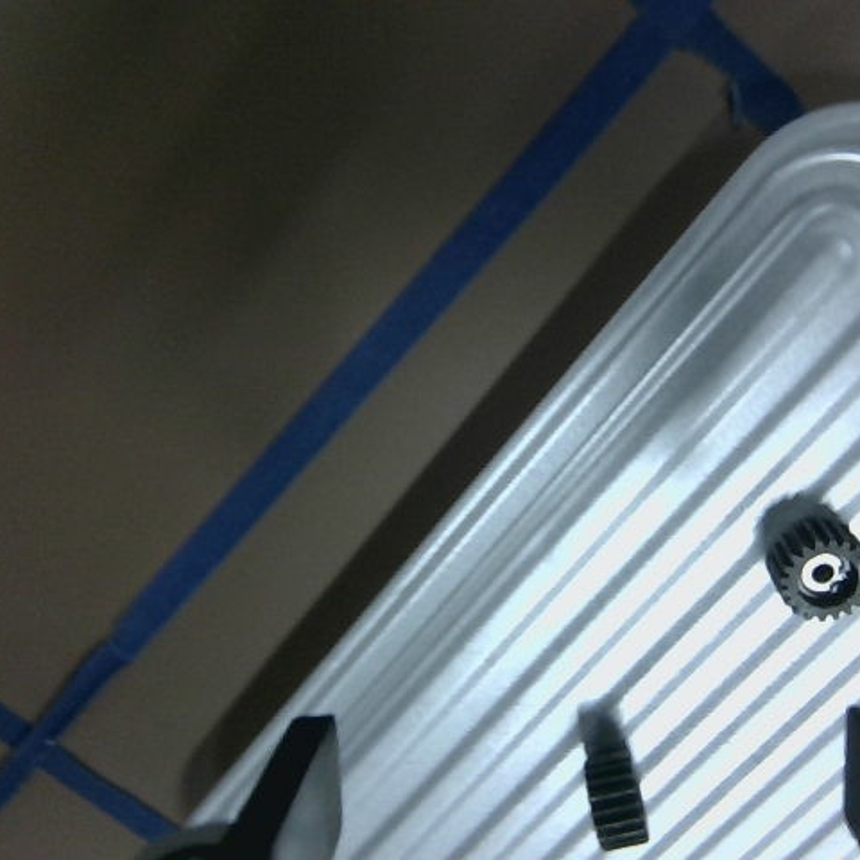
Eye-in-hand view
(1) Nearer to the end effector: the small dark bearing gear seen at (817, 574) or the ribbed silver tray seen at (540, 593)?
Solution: The ribbed silver tray
